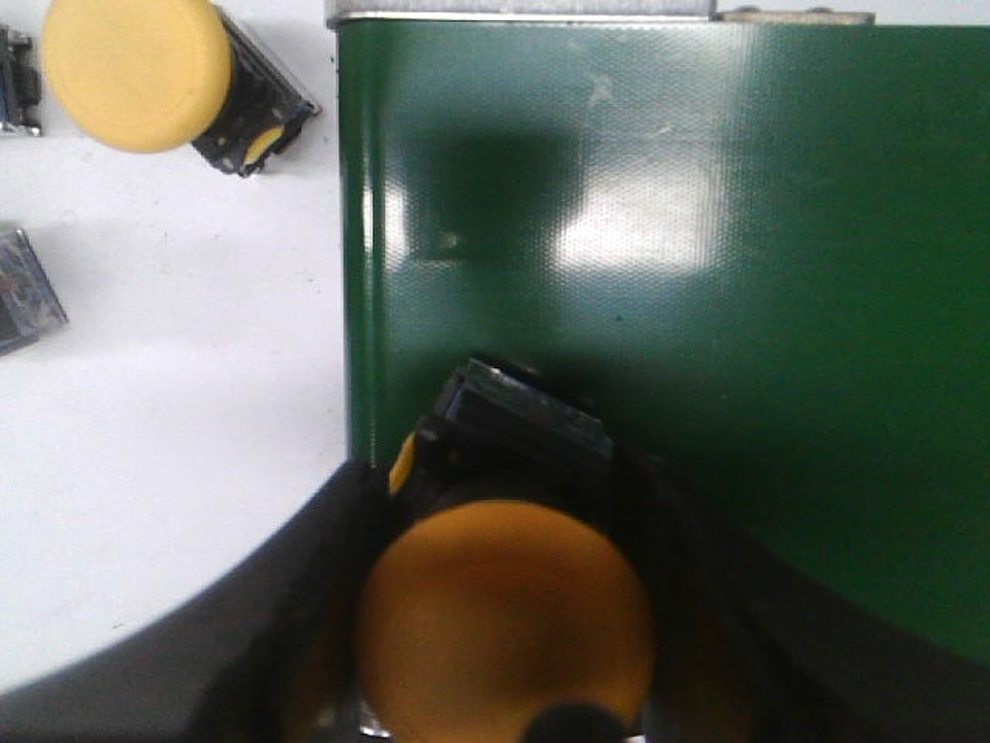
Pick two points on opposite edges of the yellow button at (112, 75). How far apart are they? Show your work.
True size ~ 3.8 cm
Opposite edges: (45, 75), (231, 75)
Size in the image = 231 - 45 = 186 px
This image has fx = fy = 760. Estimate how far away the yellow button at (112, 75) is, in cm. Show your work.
Distance = focal length * true size / size in the image = 760 * 3.8 / 186 = 15.5 cm
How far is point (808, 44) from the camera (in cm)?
15.8
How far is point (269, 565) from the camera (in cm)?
8.8
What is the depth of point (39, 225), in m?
0.24
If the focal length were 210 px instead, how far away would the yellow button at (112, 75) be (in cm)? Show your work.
Distance = focal length * true size / size in the image = 210 * 3.8 / 186 = 4.3 cm
